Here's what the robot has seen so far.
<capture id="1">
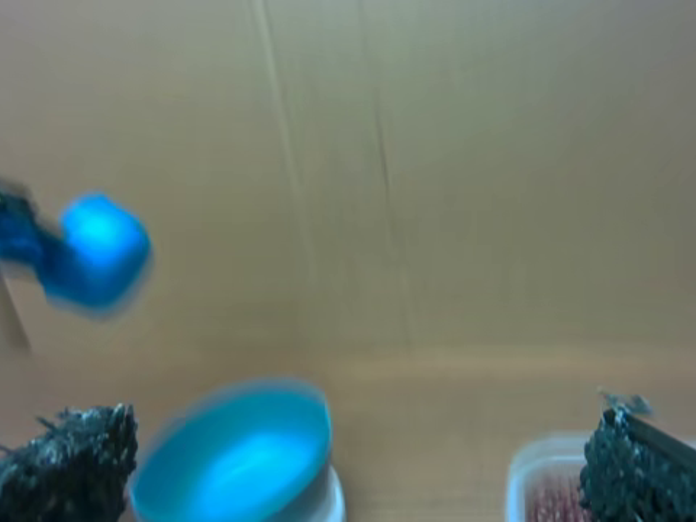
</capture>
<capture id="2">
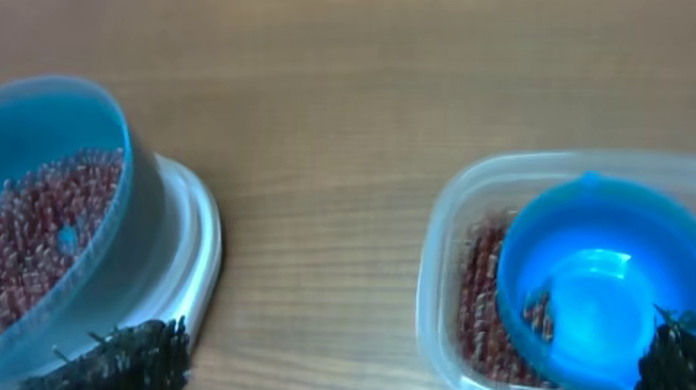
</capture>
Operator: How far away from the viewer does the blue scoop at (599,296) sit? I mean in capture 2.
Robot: approx. 8.6 inches
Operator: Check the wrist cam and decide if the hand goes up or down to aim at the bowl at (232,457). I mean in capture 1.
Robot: down
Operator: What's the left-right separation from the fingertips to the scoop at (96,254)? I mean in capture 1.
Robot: 7.8 inches left
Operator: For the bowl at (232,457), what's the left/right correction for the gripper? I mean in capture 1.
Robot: 5.4 inches left
